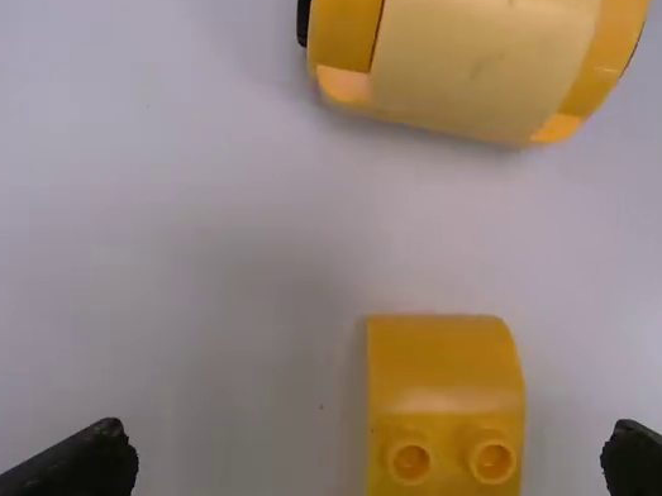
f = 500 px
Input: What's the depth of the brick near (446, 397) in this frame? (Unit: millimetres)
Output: 94 mm.
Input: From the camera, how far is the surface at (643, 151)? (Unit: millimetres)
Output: 113 mm.
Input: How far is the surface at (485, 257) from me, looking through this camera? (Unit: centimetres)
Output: 11.4 cm.
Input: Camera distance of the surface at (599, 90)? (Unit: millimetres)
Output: 84 mm.
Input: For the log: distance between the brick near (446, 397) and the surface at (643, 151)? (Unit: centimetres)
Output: 7.6 cm.
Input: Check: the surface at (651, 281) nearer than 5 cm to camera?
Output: No.
